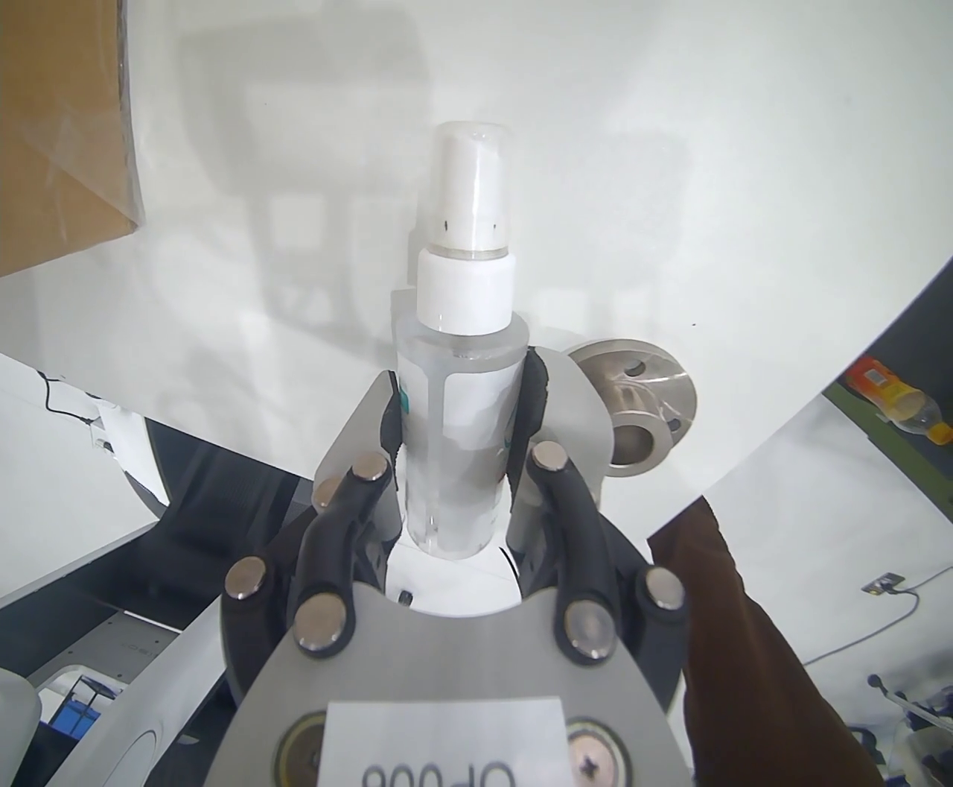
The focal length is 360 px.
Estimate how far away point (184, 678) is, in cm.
38.3
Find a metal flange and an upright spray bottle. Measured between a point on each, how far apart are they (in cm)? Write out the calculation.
Metal flange: at (631, 416), depth ≈ 11.4 cm
Upright spray bottle: at (456, 462), depth ≈ 11.1 cm
Difference across the image ≈ 5.9 cm
Depth difference = 11.4 - 11.1 = 0.3 cm
Total distance = √(difference across the image² + depth difference²) = √(5.9² + 0.3²) = 5.9 cm
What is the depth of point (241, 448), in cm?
18.5
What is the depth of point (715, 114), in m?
0.083
